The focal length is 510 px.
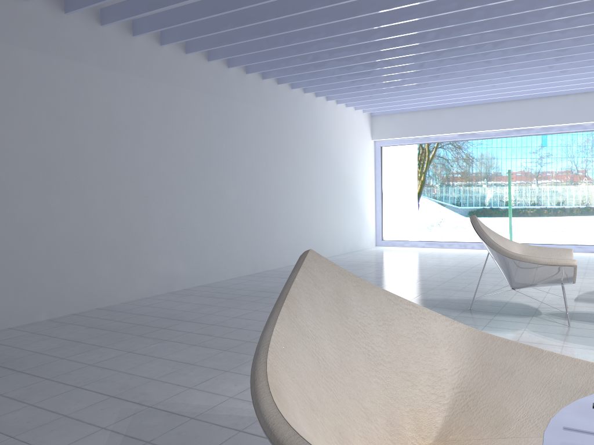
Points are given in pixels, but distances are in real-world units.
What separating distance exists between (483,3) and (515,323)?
100 inches

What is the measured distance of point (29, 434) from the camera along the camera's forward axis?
79.5 inches

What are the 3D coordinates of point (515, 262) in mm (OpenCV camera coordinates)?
(1527, 282, 3597)

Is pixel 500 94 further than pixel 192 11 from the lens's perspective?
Yes

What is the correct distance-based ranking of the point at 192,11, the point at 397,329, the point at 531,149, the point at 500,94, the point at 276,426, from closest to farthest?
the point at 276,426 → the point at 397,329 → the point at 192,11 → the point at 500,94 → the point at 531,149

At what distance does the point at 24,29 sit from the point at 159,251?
2.23 m

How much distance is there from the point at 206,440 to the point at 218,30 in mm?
3790

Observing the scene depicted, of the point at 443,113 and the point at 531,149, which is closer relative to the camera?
the point at 443,113

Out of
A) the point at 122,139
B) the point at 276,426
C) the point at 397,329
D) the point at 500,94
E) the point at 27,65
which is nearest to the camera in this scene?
the point at 276,426

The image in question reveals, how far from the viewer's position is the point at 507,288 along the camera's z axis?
505 centimetres

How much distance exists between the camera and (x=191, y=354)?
9.98ft

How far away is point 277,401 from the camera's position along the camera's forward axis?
3.37 feet

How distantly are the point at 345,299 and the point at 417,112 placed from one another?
8.23 metres

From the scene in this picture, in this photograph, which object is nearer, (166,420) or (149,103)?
(166,420)

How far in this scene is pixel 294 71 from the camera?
20.7 feet

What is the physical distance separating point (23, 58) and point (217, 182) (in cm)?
240

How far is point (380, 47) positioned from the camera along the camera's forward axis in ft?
17.6

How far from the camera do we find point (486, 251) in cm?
854

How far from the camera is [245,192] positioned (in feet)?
20.6

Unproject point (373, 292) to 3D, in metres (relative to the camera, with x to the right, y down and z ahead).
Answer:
(0.23, 0.21, 1.52)

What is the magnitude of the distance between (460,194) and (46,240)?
8.44 meters

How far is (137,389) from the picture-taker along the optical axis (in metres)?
2.50

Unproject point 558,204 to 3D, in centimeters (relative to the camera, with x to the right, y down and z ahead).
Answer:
(490, -33, 963)
